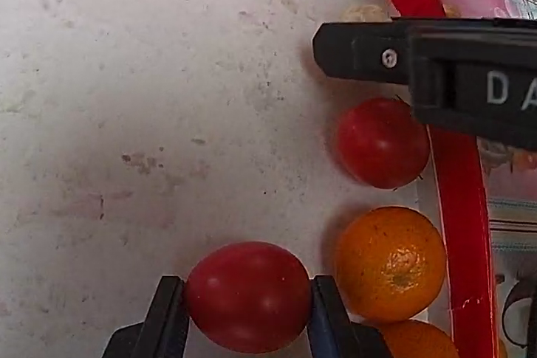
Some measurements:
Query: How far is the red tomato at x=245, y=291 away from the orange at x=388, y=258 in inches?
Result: Roughly 1.7 inches in a straight line.
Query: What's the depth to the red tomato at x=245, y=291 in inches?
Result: Around 4.1 inches.
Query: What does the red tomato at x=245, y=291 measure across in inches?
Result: I'd estimate 1.2 inches.
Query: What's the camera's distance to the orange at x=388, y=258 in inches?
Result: Approximately 4.8 inches.
